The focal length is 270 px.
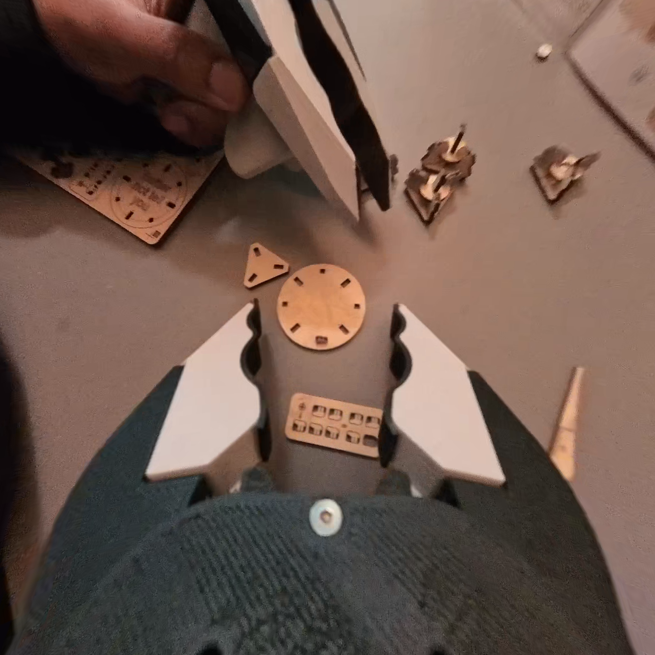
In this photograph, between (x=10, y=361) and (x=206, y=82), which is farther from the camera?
(x=10, y=361)

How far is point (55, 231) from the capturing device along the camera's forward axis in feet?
0.610

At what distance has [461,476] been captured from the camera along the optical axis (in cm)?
6.1

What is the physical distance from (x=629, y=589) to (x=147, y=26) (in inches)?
12.95

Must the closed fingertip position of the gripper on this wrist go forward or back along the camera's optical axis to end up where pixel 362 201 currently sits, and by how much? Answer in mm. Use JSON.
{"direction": "forward", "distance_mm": 28}

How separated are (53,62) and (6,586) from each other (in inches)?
10.73

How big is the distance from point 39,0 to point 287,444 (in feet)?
0.747

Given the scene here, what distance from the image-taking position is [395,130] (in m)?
0.190

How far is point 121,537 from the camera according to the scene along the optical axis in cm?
5.0

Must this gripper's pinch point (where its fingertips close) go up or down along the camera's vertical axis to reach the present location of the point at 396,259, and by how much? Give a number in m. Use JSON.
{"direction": "up", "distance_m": 0.028}

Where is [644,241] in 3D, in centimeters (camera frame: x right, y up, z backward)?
(19.0, 5.2, -16.5)

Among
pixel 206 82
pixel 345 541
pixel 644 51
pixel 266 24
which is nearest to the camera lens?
pixel 345 541

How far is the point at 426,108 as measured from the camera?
19.2 cm

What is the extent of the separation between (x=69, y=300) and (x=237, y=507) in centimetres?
20.1

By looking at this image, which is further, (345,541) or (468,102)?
(468,102)

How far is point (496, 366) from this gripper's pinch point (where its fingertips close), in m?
0.103

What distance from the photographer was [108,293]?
0.578 ft

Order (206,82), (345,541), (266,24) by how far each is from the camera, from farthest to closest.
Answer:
(206,82), (266,24), (345,541)

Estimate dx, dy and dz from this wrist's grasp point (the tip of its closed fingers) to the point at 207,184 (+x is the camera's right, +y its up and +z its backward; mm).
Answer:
(-82, 83, -35)

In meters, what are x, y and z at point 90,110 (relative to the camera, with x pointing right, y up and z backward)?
(-0.143, 0.131, -0.167)

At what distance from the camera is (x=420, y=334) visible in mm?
106

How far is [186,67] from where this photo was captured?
11.3 centimetres

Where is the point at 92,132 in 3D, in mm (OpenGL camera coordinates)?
(-156, 129, -182)

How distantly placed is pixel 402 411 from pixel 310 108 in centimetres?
11.3

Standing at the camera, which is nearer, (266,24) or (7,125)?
(266,24)

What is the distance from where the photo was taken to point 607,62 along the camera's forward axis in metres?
0.176

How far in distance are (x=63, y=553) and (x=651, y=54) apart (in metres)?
0.329
